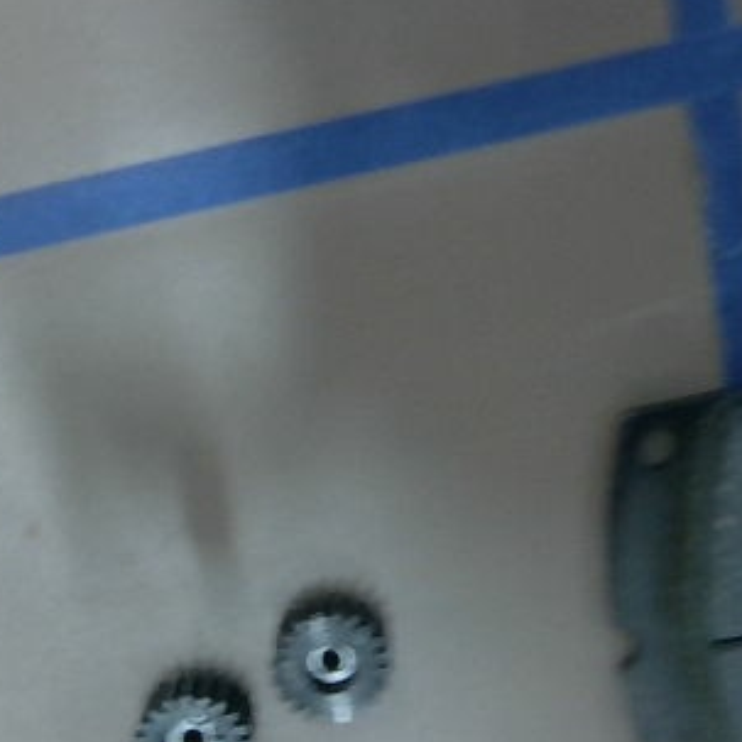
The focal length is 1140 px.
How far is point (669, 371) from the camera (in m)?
0.20
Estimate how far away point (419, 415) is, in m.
0.20
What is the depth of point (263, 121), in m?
0.19
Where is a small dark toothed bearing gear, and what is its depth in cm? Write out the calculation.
Location: (331, 659)
Opposite edges: (333, 591), (333, 721)
Span in the image = 721 - 591 = 130 px
Actual span ≈ 2.5 cm
Depth = focal length · actual span / span in the image = 1140 · 2.5 / 130 = 21.9 cm
